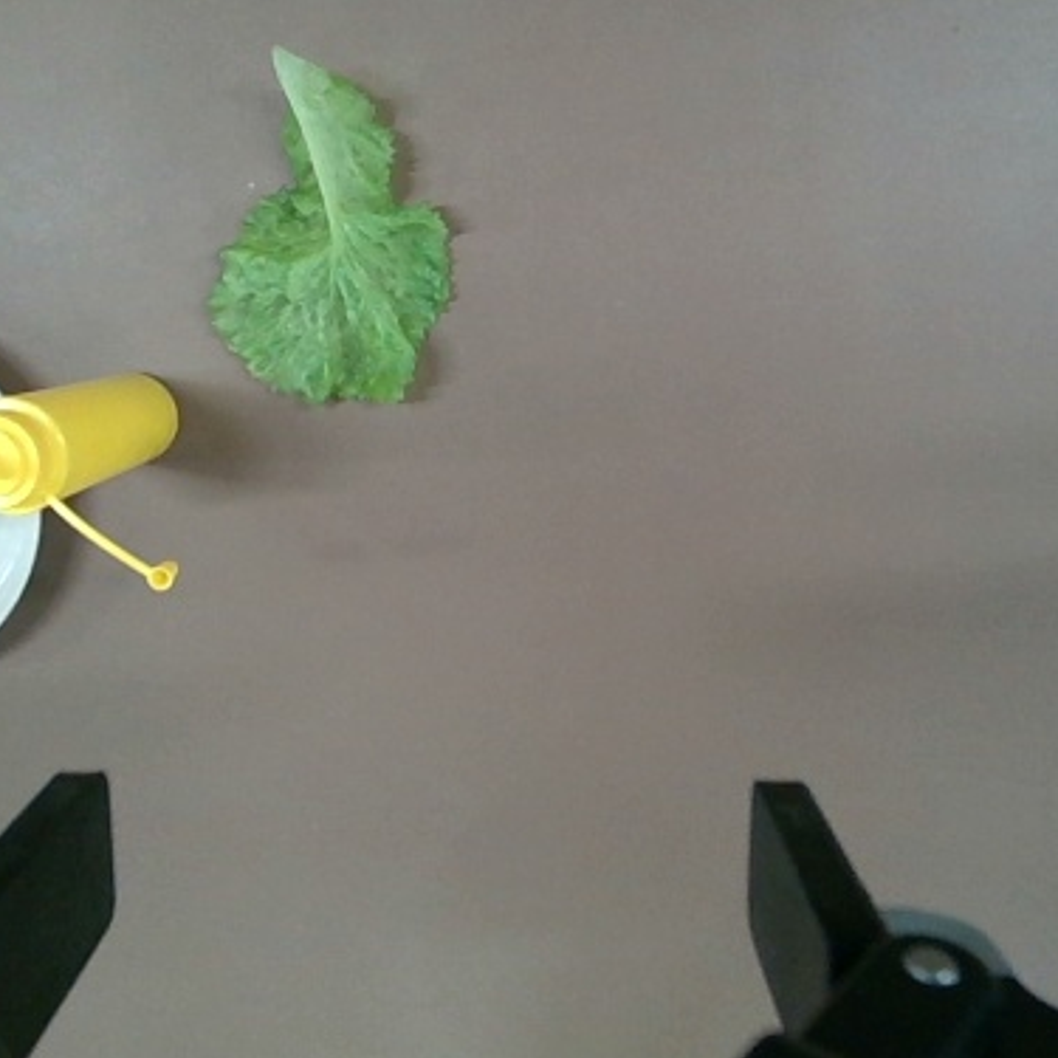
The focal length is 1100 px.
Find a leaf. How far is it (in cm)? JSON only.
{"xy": [331, 289], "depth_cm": 54.1}
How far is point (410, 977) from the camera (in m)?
0.605
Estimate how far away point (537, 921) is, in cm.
59.7
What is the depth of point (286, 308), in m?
0.546
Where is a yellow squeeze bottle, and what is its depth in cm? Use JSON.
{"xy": [26, 452], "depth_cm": 41.8}
